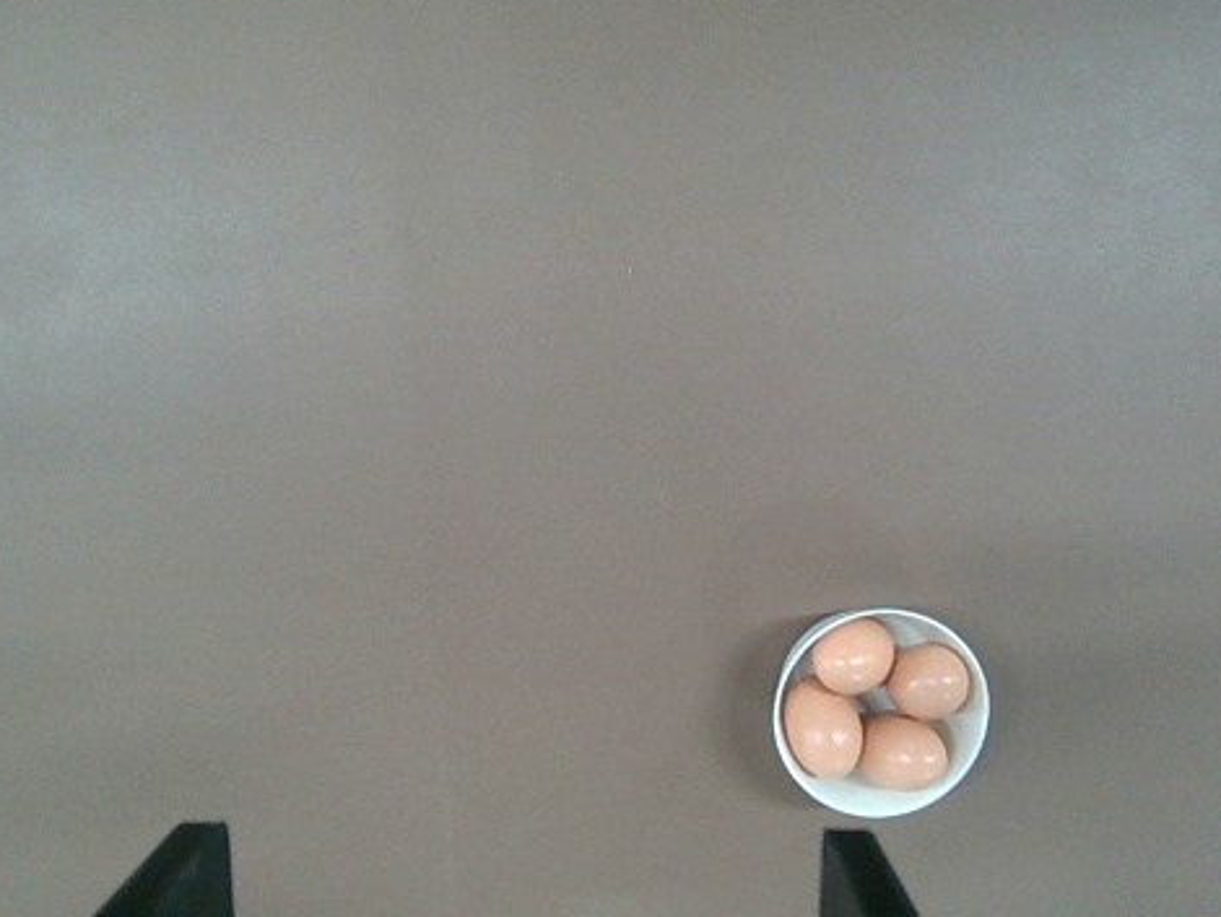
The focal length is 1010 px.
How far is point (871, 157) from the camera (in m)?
0.552
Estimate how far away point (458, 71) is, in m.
0.544
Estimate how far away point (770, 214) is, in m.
0.555
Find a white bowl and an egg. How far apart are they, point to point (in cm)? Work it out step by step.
White bowl: at (845, 793), depth ≈ 55.6 cm
Egg: at (822, 720), depth ≈ 54.6 cm
Difference across the image ≈ 4.5 cm
Depth difference = 55.6 - 54.6 = 1.0 cm
Total distance = √(difference across the image² + depth difference²) = √(4.5² + 1.0²) = 4.6 cm
